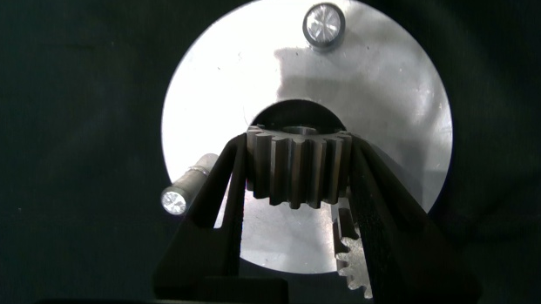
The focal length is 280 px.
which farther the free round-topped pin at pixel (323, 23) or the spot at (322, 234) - the spot at (322, 234)
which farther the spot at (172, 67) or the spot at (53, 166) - the spot at (53, 166)
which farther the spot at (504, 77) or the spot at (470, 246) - the spot at (470, 246)
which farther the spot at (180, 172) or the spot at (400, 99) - the spot at (180, 172)
